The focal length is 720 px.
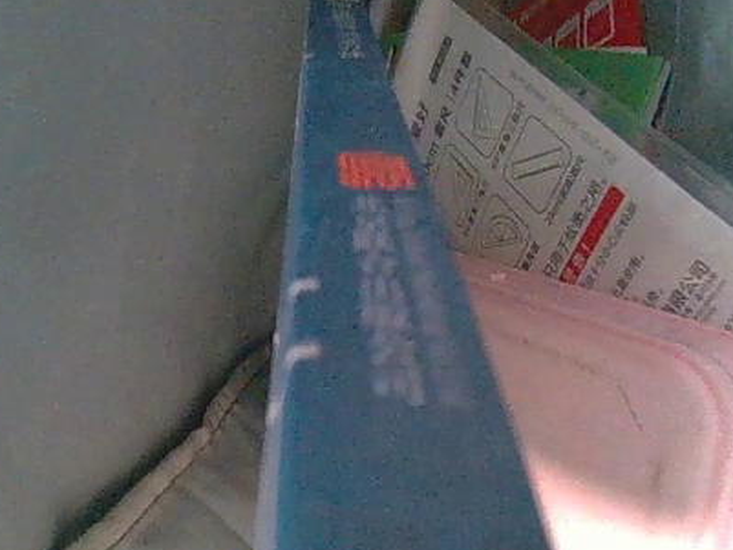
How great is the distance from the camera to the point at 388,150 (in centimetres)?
9.6

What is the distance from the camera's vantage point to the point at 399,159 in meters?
0.093

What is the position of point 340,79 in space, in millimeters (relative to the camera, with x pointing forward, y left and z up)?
(119, 4, 32)

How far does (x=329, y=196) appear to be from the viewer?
86mm

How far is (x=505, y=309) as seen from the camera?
18.6 centimetres

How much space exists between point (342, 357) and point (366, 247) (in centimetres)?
1.7

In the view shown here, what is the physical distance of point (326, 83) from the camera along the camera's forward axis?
0.118 m

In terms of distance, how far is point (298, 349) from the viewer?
0.064 meters

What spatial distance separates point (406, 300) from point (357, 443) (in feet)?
0.059

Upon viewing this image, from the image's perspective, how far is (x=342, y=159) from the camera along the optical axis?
0.306 ft

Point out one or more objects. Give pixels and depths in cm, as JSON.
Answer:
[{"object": "blue book", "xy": [379, 423], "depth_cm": 5.8}]

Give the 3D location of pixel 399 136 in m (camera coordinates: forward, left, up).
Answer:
(0.100, -0.004, 0.019)

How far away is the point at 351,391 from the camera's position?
6.0cm
